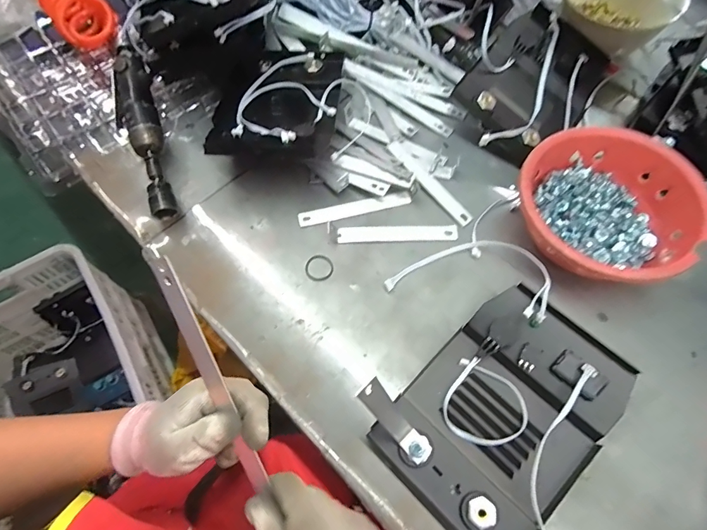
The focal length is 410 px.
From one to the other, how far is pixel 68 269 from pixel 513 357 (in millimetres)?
1136

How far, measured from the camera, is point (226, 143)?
464 millimetres

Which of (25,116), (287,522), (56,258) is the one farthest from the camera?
(56,258)

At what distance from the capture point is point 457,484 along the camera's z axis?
36.1cm

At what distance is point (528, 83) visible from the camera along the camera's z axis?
1.820 ft

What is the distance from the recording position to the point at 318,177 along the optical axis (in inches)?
19.92

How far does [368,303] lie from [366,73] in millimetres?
343

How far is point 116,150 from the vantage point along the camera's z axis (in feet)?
1.786

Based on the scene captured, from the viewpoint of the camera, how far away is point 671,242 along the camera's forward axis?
0.435 meters

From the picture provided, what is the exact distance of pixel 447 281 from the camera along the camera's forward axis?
1.499ft

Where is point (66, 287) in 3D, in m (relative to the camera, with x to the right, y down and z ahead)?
(-0.781, 0.061, 1.087)

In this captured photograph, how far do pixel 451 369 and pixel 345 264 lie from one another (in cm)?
16.2

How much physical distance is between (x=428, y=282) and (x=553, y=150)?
200 millimetres

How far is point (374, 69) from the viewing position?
587mm

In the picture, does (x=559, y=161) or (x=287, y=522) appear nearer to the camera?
(x=287, y=522)

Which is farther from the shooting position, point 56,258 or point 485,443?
point 56,258

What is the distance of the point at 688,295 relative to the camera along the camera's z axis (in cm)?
45.0

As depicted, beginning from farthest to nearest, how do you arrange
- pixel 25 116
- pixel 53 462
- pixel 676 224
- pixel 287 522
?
pixel 25 116
pixel 676 224
pixel 53 462
pixel 287 522

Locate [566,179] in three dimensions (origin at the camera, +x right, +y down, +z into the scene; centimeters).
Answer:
(24.1, -9.8, 47.4)

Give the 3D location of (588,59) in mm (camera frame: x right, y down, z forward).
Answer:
(310, -272, 553)

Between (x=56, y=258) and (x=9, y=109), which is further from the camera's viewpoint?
(x=56, y=258)

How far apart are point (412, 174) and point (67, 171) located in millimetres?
448

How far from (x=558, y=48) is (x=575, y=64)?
0.109ft
